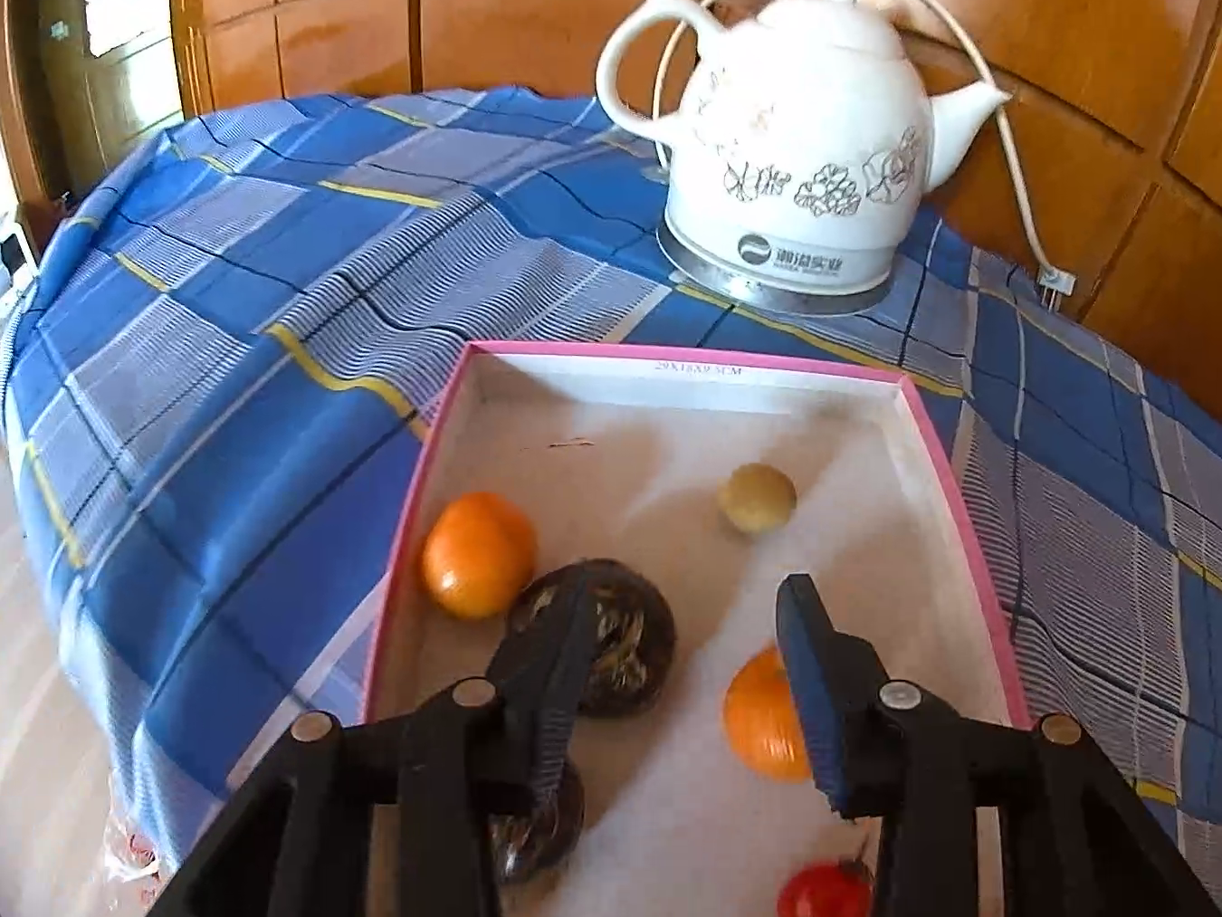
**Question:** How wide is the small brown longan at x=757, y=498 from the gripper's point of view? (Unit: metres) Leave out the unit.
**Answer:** 0.024

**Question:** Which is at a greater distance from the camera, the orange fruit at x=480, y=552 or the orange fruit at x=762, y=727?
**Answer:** orange fruit at x=480, y=552

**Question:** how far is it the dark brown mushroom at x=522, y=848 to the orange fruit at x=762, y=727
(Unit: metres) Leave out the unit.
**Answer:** 0.068

